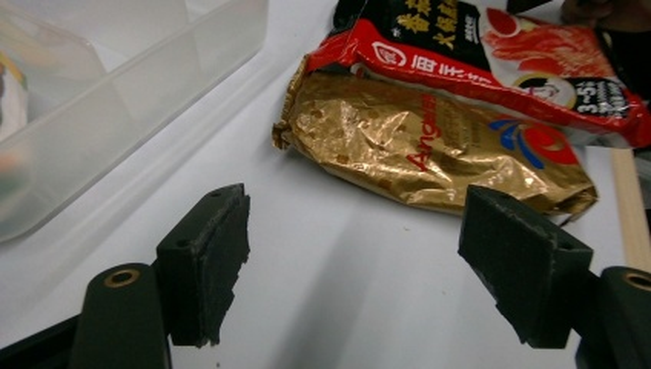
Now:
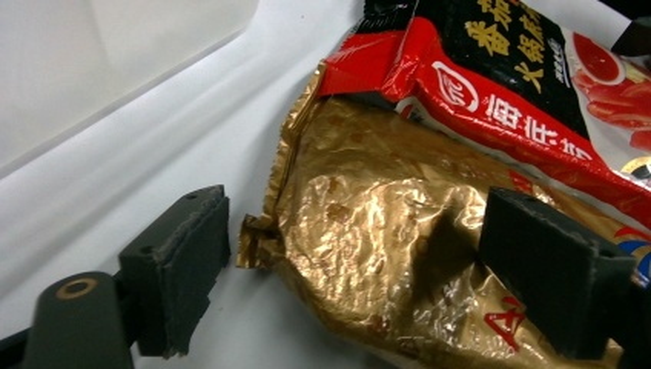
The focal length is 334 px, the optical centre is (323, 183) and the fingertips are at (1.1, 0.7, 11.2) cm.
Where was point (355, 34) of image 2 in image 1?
[327, 37]
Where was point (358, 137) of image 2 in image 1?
[328, 86]
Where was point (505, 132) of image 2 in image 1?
[424, 74]
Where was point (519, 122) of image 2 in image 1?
[435, 67]
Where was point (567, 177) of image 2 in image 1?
[468, 93]
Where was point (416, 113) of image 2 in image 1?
[366, 72]
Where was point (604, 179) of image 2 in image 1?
[495, 91]
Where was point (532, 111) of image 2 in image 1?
[445, 60]
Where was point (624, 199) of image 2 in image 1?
[509, 100]
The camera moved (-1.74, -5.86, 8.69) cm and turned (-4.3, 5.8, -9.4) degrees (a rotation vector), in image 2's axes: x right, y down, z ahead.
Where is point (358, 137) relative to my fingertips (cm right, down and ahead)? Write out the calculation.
Match in image 1: (328, 86)
Lens distortion: small
Corrected for the turn = (328, 86) rotated by (4.3, -5.8, 9.4) degrees = (312, 58)
Shift in y = 58 − 137 = -79 px
Pixels from centre = 58 − 183 = -125 px
Depth = (focal length × move down − pixels from centre × move ahead) / shift = (334 × (-5.86) − (-125) × 8.69) / (-79) = (-1957.24 − (-1086.25)) / (-79) = -870.99 / (-79) = 11.0 cm
Right of the camera = (x − centre x) × depth / focal length = (358 − 323) × 11.0 / 334 = 1.2 cm
Down from the camera = (y − centre y) × depth / focal length = (137 − 183) × 11.0 / 334 = -1.5 cm
From the fingertips = (right, down, depth) − fingertips = (1.2, -1.5, 11.0) − (1.1, 0.7, 11.2) = (0.1, -2.2, -0.2) cm
Between the fingers? no
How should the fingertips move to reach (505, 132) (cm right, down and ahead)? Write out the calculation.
Match in image 1: (424, 74)
Lens distortion: small
Corrected for the turn = (424, 74) rotated by (4.3, -5.8, 9.4) degrees = (409, 65)
Shift in x = 409 − 505 = -96 px
Pixels from centre = 409 − 323 = 86 px
Depth = (focal length × move right − pixels from centre × move ahead) / shift = (334 × (-1.74) − 86 × 8.69) / (-96) = (-581.16 − 747.34) / (-96) = -1328.5 / (-96) = 13.8 cm
Right of the camera = (x − centre x) × depth / focal length = (505 − 323) × 13.8 / 334 = 7.5 cm
Down from the camera = (y − centre y) × depth / focal length = (132 − 183) × 13.8 / 334 = -2.1 cm
From the fingertips = (right, down, depth) − fingertips = (7.5, -2.1, 13.8) − (1.1, 0.7, 11.2) = (6.4, -2.8, 2.6) cm
Between the fingers? no
